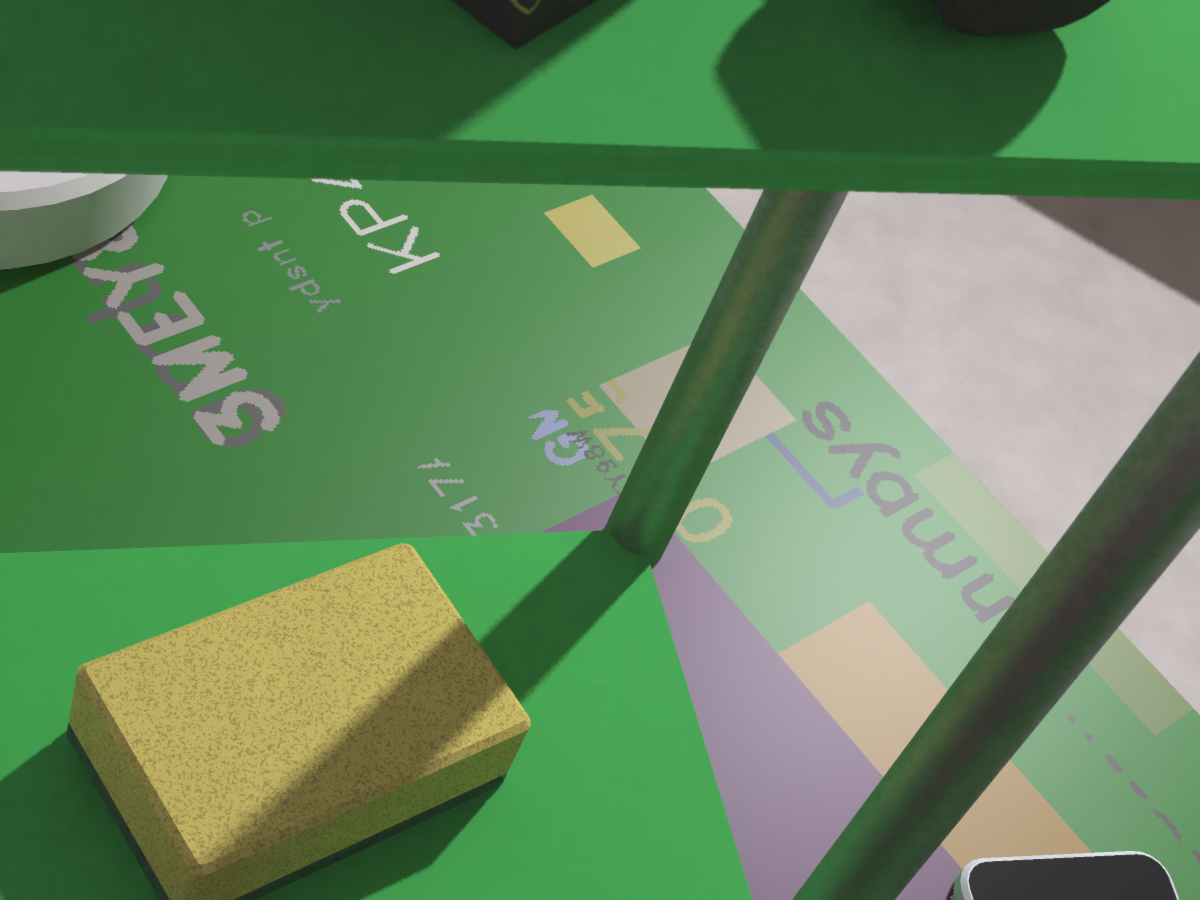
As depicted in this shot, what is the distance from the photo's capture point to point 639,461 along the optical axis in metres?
0.658

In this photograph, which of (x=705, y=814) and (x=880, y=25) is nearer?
(x=880, y=25)

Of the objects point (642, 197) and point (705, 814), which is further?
point (642, 197)

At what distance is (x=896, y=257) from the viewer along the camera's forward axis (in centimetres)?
205.5

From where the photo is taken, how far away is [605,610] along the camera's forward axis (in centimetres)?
66.2

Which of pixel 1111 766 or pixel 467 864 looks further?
pixel 1111 766

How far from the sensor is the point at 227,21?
30.4 cm

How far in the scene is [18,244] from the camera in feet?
2.229

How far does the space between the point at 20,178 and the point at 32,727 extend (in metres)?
0.182

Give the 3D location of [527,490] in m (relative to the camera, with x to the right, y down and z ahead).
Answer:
(-0.023, 0.013, 0.694)

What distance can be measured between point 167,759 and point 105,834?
36mm

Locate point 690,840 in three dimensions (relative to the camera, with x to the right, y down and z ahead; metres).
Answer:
(0.026, 0.112, 0.620)

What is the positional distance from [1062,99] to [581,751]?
0.325 meters

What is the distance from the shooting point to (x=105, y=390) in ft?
2.205

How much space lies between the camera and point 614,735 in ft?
2.083

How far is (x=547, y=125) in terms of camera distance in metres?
0.309

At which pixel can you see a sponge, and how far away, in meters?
(294, 729), 0.567 meters

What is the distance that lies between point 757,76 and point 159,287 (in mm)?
411
